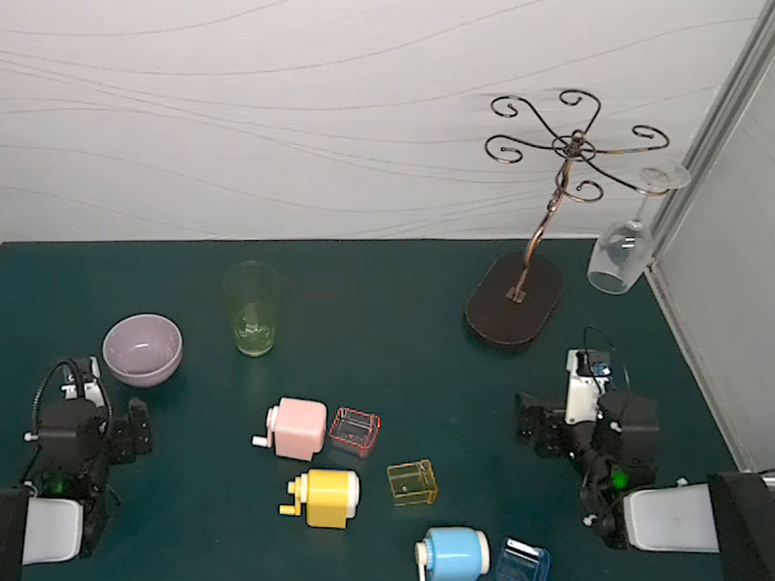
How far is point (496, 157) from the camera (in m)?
0.885
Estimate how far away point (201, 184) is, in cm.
121.2
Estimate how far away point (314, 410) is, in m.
0.947
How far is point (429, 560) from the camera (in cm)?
82.0
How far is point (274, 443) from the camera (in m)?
0.959
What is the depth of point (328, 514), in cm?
89.1
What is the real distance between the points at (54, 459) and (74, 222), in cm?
60.5
